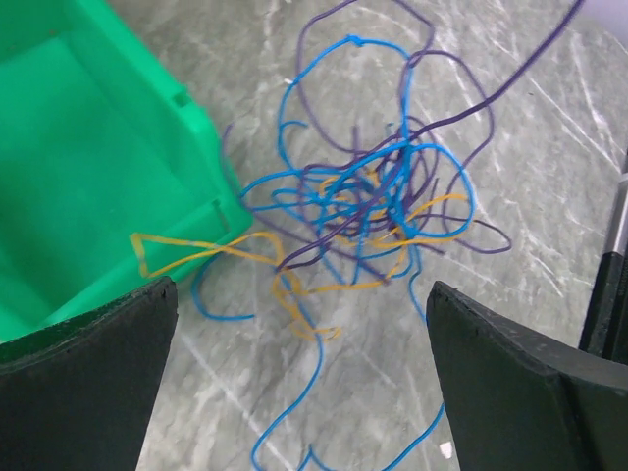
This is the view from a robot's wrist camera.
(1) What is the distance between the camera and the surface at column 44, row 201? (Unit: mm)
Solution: ~235 mm
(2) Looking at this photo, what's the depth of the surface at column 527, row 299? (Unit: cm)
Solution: ~30 cm
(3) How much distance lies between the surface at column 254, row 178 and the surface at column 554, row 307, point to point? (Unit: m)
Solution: ~0.24 m
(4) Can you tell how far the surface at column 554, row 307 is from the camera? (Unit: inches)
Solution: ~12 in
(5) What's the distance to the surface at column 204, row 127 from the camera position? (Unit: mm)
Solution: ~189 mm
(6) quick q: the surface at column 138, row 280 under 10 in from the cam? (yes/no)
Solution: yes
